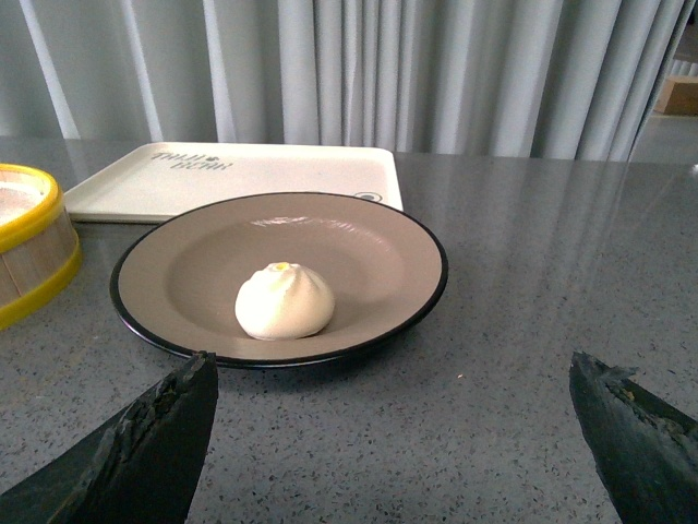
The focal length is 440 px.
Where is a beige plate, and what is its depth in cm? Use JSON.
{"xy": [360, 257], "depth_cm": 35.4}
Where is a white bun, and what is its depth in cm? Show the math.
Pixel: (285, 302)
Edge pixels: (236, 301), (334, 301)
Size in the image = 334 - 236 = 98 px
True size: about 5.6 cm
Distance = focal length * true size / size in the image = 440 * 5.6 / 98 = 25.1 cm
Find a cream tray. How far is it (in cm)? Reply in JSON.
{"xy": [274, 176], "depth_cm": 60.2}
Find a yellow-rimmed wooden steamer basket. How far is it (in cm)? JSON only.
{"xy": [27, 246], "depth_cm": 31.4}
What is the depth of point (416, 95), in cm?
67.7
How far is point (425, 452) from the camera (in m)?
0.224
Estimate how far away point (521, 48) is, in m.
0.630
